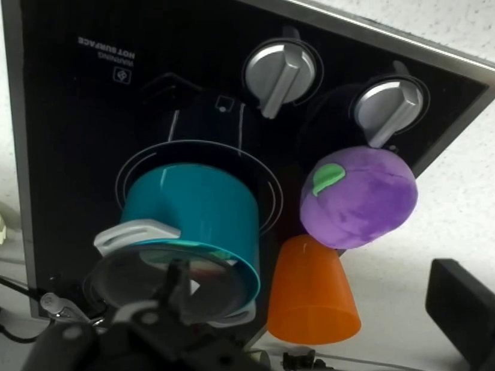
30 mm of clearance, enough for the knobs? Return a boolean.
false
